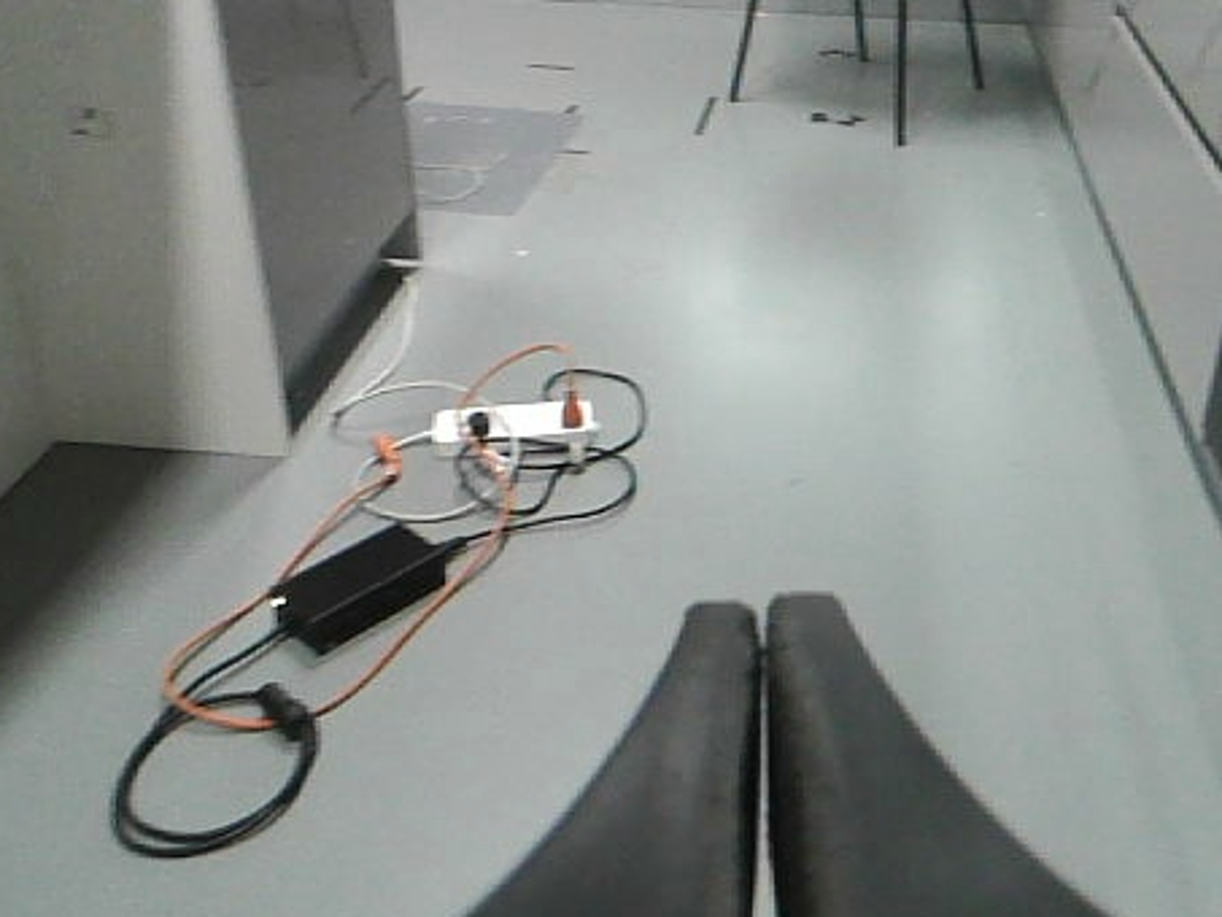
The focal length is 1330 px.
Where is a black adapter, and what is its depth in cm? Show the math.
Position in the image: (333, 600)
Edges: (284, 628), (433, 546)
Span in pixels = √((433 - 284)² + (628 - 546)²) = 170 px
Physical span ≈ 18.0 cm
Distance from the camera = focal length · physical span / span in pixels = 1330 · 18.0 / 170 = 140.8 cm
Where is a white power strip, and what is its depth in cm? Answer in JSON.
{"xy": [535, 422], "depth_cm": 181.7}
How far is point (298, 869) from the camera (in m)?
1.199
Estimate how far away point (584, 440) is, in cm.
180.7
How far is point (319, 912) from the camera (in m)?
1.160
